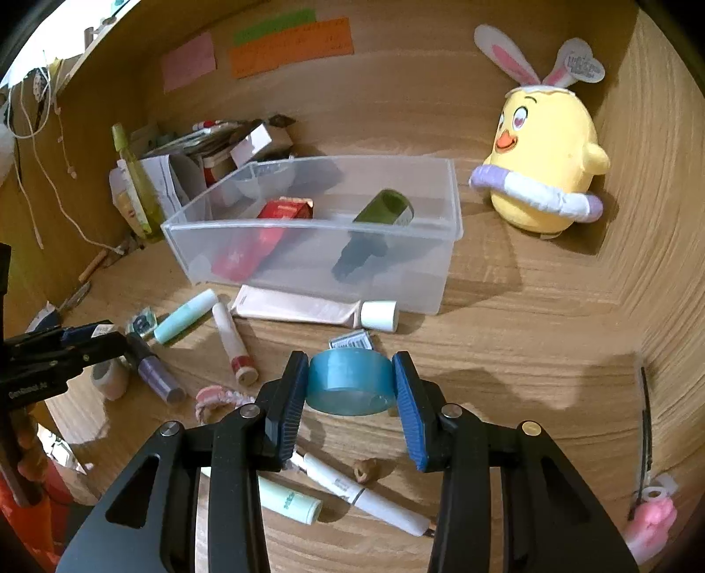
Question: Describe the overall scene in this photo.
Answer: A black gripper reaches over a cluttered wooden desk and holds a translucent blue ring-shaped item between its jaws. Cosmetic-style tubes are scattered around a clear plastic bin, and a plush toy with bunny ears sits at the back right.

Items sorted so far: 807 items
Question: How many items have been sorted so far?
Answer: So far, 807 items have been sorted.

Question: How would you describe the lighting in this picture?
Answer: Fairly bright, with soft shadows

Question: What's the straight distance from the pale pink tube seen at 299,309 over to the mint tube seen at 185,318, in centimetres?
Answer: 11

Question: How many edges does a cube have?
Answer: A cube has 12 edges.

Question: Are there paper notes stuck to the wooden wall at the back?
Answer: Yes, several colored paper notes are stuck there.

